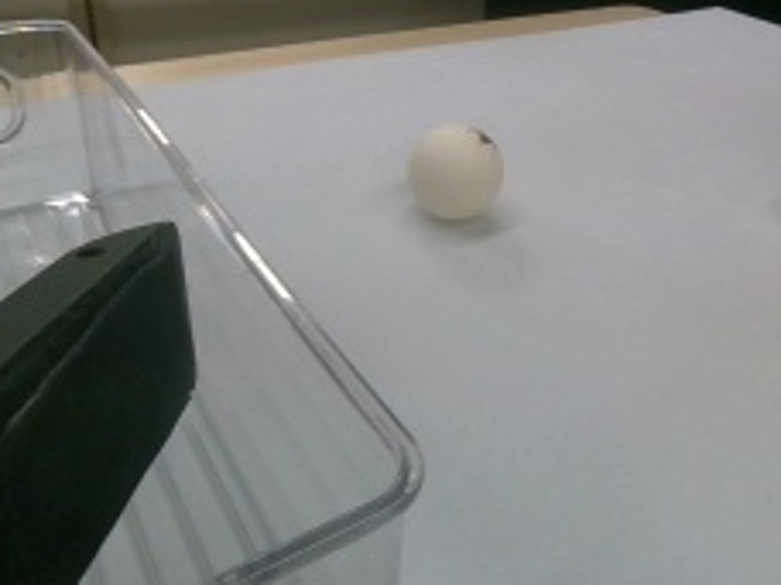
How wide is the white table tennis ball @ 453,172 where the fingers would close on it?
1.5 inches
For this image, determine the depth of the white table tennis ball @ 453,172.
11.6 inches
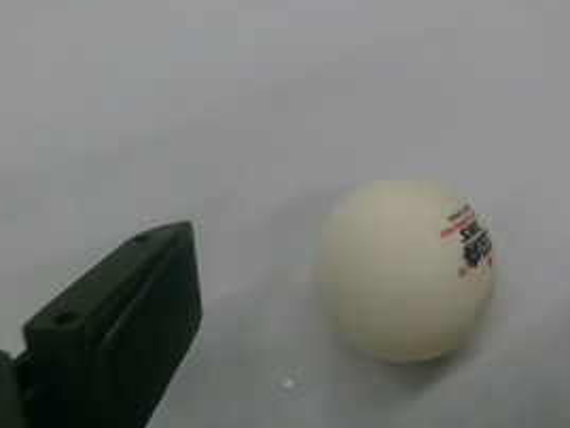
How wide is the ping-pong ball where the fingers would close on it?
1.4 inches
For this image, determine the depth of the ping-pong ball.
3.4 inches
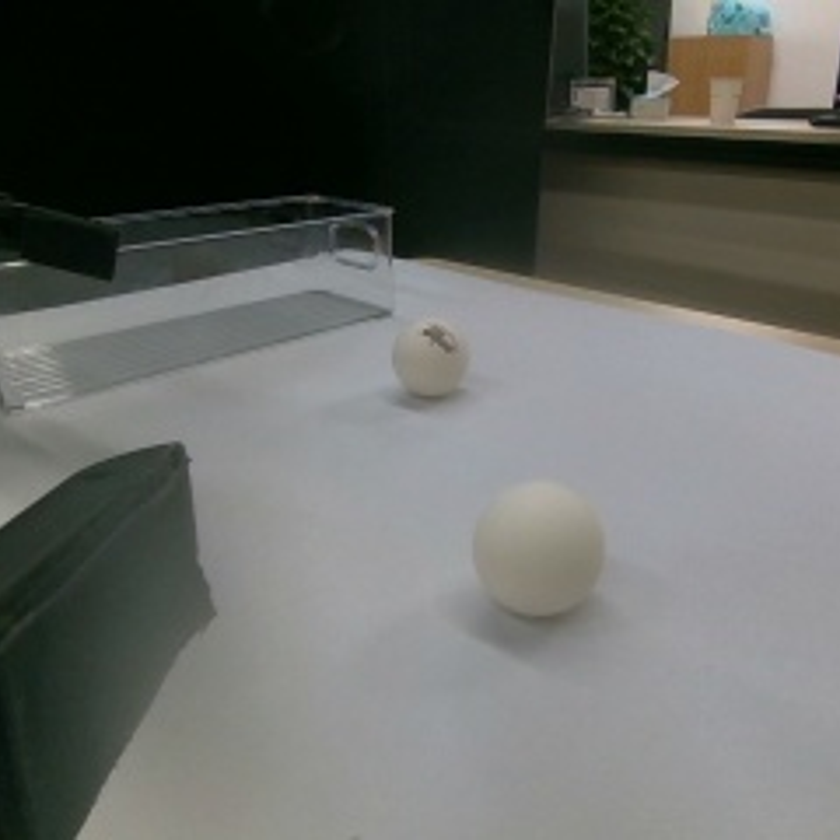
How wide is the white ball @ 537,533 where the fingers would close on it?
1.5 inches
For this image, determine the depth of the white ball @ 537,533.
8.4 inches
